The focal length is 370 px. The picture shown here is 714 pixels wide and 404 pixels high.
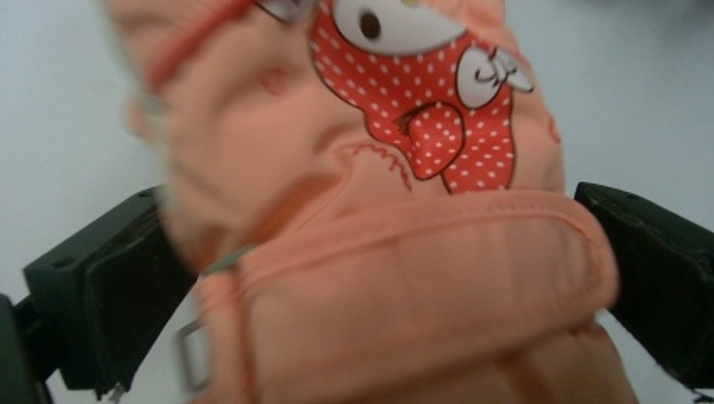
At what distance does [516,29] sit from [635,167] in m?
0.085

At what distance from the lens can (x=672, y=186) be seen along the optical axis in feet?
0.517

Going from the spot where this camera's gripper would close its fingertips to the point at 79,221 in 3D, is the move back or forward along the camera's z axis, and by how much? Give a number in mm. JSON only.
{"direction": "forward", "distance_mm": 31}

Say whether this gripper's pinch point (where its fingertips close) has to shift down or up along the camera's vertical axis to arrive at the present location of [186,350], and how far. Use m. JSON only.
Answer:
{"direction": "down", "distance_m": 0.047}

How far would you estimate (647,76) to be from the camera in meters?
0.175

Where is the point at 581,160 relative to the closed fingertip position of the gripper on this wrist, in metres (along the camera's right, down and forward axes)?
(0.089, -0.020, 0.048)

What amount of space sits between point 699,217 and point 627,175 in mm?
33

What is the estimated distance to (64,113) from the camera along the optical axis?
155 millimetres

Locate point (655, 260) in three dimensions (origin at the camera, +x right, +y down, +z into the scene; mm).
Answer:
(52, 10, 63)

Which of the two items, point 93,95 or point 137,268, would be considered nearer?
point 137,268

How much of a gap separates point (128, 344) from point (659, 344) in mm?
93

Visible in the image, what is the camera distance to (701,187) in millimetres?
158

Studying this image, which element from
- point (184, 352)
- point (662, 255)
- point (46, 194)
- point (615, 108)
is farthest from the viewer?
point (615, 108)

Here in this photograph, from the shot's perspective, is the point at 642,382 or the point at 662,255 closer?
the point at 662,255

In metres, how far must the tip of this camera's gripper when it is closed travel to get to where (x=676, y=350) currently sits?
0.071

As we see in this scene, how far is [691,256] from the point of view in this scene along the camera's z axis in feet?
0.190

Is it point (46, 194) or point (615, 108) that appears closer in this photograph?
point (46, 194)

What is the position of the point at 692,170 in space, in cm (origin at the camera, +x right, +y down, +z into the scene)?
(14.8, -1.4, 16.0)

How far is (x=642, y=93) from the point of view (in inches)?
6.76

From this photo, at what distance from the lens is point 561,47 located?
0.178 meters

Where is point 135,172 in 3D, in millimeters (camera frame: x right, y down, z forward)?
(-91, -12, 149)

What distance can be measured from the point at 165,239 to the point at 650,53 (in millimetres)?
227

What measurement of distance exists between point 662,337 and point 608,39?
6.79 inches

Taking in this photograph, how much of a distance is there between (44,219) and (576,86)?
0.775ft

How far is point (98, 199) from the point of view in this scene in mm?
145

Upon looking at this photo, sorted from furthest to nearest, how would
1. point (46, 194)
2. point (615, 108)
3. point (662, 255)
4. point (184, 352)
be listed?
point (615, 108), point (46, 194), point (184, 352), point (662, 255)

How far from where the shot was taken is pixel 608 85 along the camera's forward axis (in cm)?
17.2
